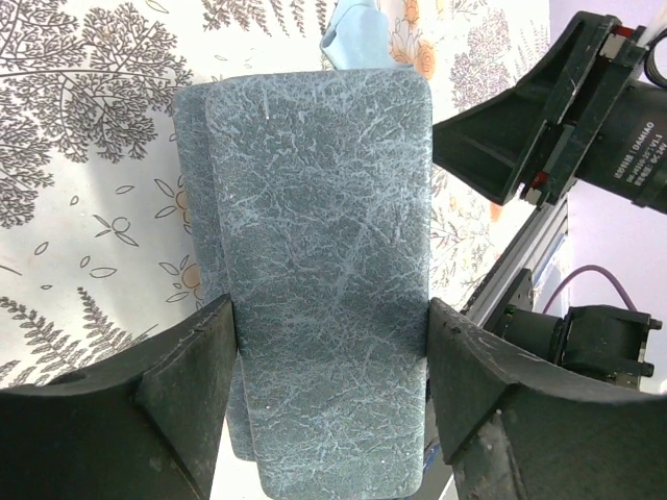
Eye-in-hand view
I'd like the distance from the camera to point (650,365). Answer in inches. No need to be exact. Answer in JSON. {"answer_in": 14}
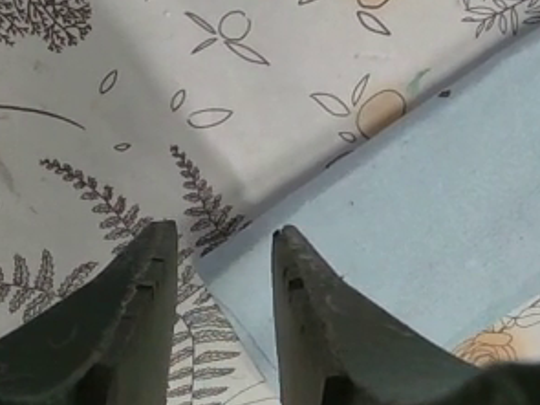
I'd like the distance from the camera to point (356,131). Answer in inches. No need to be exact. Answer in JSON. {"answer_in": 7}
